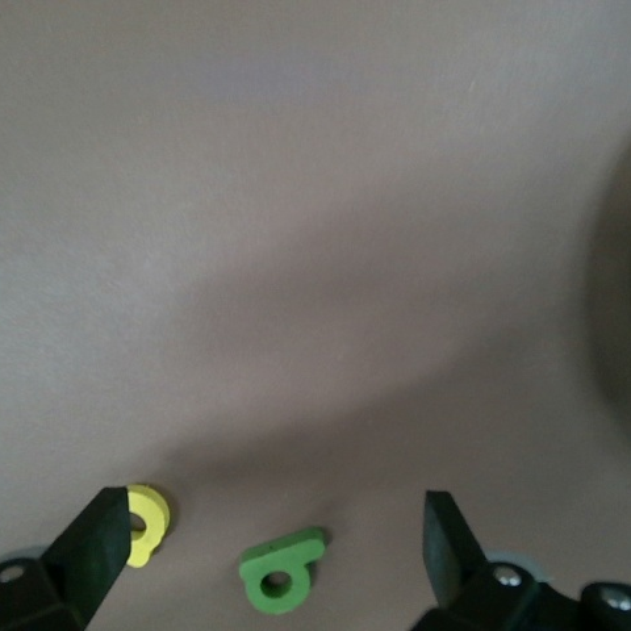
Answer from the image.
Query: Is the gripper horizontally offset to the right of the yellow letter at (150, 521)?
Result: yep
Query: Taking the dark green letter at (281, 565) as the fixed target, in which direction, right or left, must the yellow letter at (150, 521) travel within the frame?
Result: right
